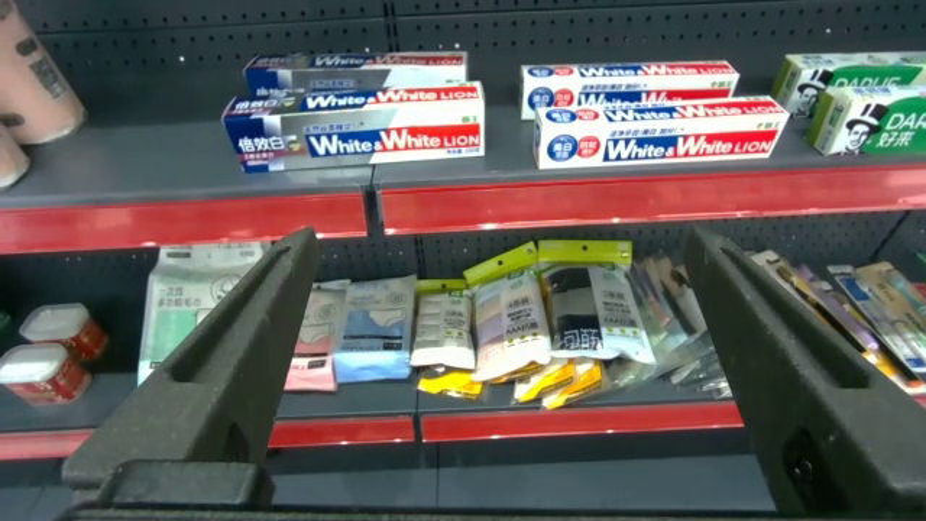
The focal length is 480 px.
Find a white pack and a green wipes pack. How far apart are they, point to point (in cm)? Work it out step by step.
White pack: pixel (197, 272), depth ≈ 76.4 cm
Green wipes pack: pixel (870, 120), depth ≈ 40.9 cm
Gap in the image plane ≈ 78.2 cm
Depth gap = 76.4 − 40.9 = 35.5 cm
Distance = √(gap in the image plane² + depth gap²) = √(78.2² + 35.5²) = 85.9 cm
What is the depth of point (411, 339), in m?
0.778
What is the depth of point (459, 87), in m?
0.425
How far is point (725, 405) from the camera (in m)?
0.702
